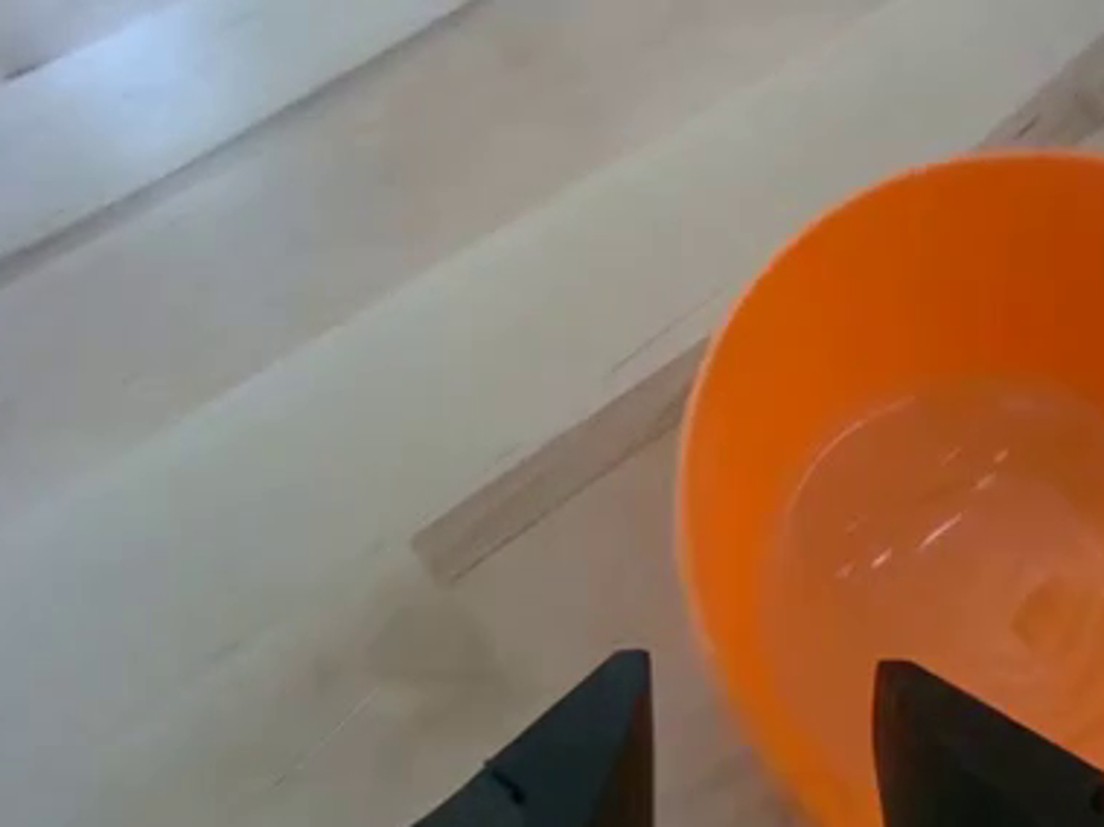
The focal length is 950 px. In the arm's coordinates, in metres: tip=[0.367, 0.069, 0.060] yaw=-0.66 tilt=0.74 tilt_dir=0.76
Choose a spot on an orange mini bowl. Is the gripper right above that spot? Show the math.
Orange mini bowl: at (1047, 353)
Going straight down, the gripper lands at: (710, 763)
Gap right in the image ≈ 0.060 m
Gap up in the image ≈ 0.071 m
Image right, in the arm's axes = (cos(yaw), sin(yaw)) = (cos(-0.66), sin(-0.66)) = (0.790, -0.613)
Image up, in the arm's axes = (-sin(yaw), cos(yaw)) = (0.613, 0.790)
Move = gap right * image right + gap up * image up = 0.060 * (0.790, -0.613) + 0.071 * (0.613, 0.790) = (0.091, 0.019) m
New position = tip + move = (0.367, 0.069) + (0.091, 0.019) = (0.458, 0.088) m
Distance to move = sqrt(0.091^2 + 0.019^2) = 0.093 m
Lined up (within 0.02 m)? 0.093 >= 0.02, so no
